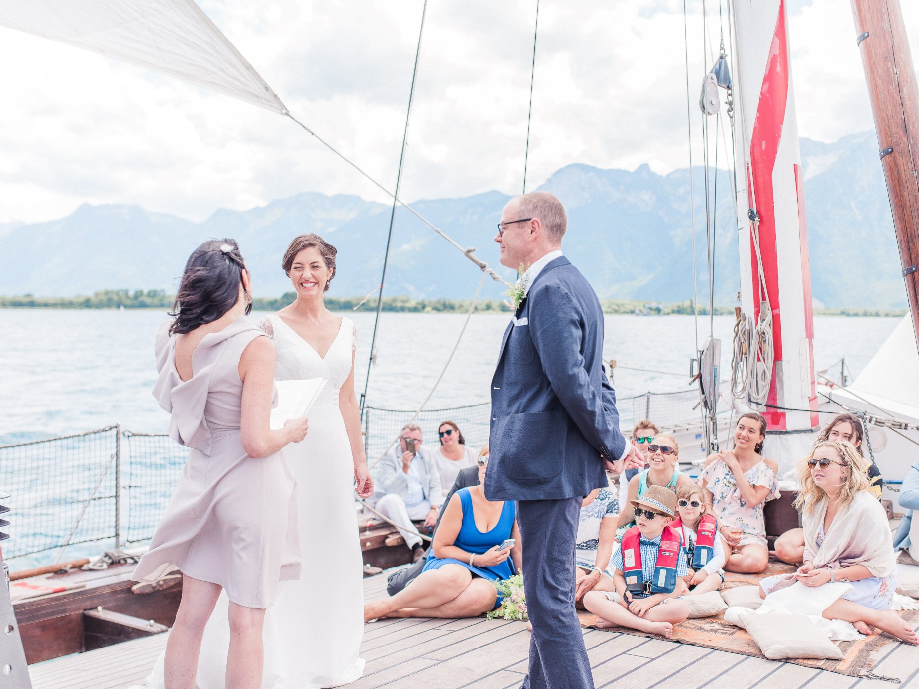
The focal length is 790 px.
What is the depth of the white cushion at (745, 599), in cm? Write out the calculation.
Endpoints: (721, 594), (760, 590)
True span ≈ 19.7 cm
Span in pixels = √((760 - 721)² + (594 - 590)²) = 39 px
Depth = focal length · true span / span in pixels = 790 · 19.7 / 39 = 399.1 cm
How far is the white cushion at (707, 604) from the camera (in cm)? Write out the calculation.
Endpoints: (688, 613), (727, 606)
True span ≈ 19.0 cm
Span in pixels = √((727 - 688)² + (613 - 606)²) = 40 px
Depth = focal length · true span / span in pixels = 790 · 19.0 / 40 = 375.2 cm
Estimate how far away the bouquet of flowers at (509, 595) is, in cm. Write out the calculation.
Endpoints: (512, 575), (512, 620)
True span ≈ 22.4 cm
Span in pixels = 620 - 575 = 45 px
Depth = focal length · true span / span in pixels = 790 · 22.4 / 45 = 393.2 cm
